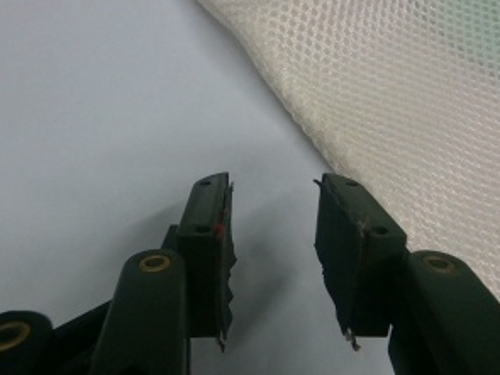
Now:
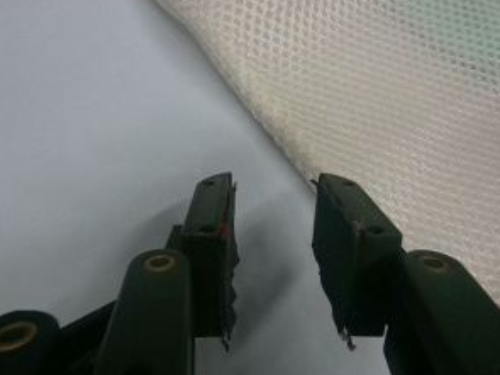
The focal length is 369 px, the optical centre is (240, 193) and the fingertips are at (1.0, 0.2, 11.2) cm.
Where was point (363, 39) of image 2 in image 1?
[402, 49]
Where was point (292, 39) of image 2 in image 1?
[333, 47]
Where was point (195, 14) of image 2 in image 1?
[242, 19]
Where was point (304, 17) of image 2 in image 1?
[346, 26]
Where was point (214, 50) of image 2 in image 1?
[258, 54]
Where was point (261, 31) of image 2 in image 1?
[304, 38]
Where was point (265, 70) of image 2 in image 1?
[306, 75]
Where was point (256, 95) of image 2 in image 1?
[297, 99]
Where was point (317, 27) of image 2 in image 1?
[358, 36]
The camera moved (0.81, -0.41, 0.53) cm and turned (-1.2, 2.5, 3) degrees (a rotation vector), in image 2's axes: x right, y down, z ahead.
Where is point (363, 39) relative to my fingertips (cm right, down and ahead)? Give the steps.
In image 1: (402, 49)
Lens distortion: small
Corrected for the turn = (402, 49) rotated by (1.2, -2.5, -3) degrees = (377, 35)
Disparity in x = 377 - 363 = 14 px
Pixels from centre = 377 - 240 = 137 px
Depth = (focal length * move right - pixels from centre * move ahead) / disparity = (369 * 0.81 - 137 * 0.53) / 14 = (298.89 - 72.61) / 14 = 226.28 / 14 = 16.2 cm
Right of the camera = (x - centre x) * depth / focal length = (363 - 240) * 16.2 / 369 = 5.4 cm
Down from the camera = (y - centre y) * depth / focal length = (39 - 193) * 16.2 / 369 = -6.8 cm
From the fingertips = (right, down, depth) - fingertips = (5.4, -6.8, 16.2) - (1.0, 0.2, 11.2) = (4.4, -7.0, 5.0) cm
If I closed now, would that point be between the fingertips? no
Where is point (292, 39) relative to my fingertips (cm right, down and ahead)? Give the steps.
In image 1: (333, 47)
Lens distortion: small
Corrected for the turn = (333, 47) rotated by (1.2, -2.5, -3) degrees = (309, 35)
Disparity in x = 309 - 292 = 17 px
Pixels from centre = 309 - 240 = 69 px
Depth = (focal length * move right - pixels from centre * move ahead) / disparity = (369 * 0.81 - 69 * 0.53) / 17 = (298.89 - 36.57) / 17 = 262.32 / 17 = 15.4 cm
Right of the camera = (x - centre x) * depth / focal length = (292 - 240) * 15.4 / 369 = 2.2 cm
Down from the camera = (y - centre y) * depth / focal length = (39 - 193) * 15.4 / 369 = -6.4 cm
From the fingertips = (right, down, depth) - fingertips = (2.2, -6.4, 15.4) - (1.0, 0.2, 11.2) = (1.2, -6.6, 4.2) cm
If I closed now, would that point be between the fingertips? no
